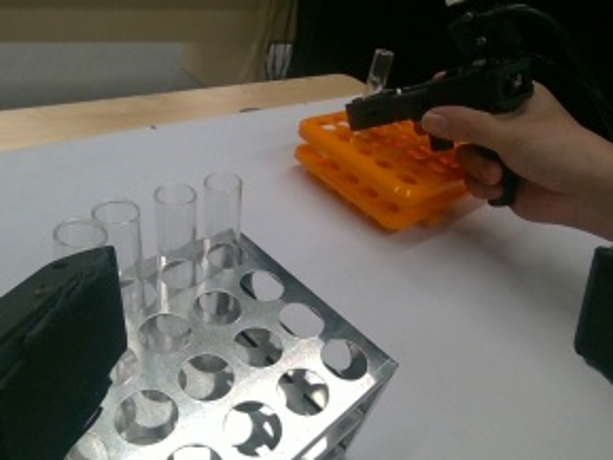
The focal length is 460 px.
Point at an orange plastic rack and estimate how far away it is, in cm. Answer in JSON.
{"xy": [378, 164], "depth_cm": 37.4}
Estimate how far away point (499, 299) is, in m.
0.348
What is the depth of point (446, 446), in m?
0.242
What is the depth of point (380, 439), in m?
0.236
